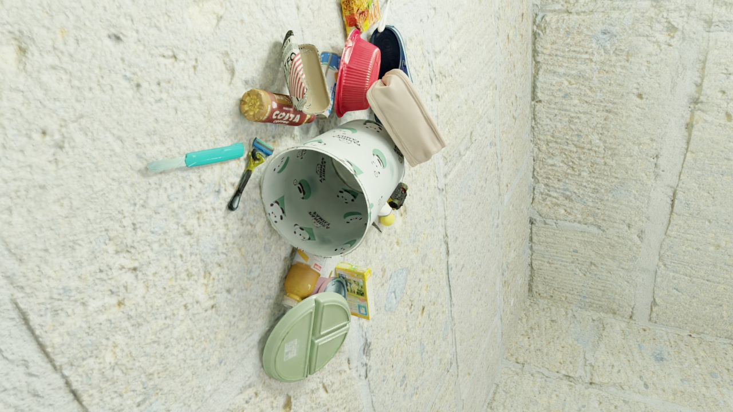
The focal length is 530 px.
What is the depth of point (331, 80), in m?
1.074
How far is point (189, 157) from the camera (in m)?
0.854
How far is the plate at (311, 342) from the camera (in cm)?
113.8
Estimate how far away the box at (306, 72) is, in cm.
98.3
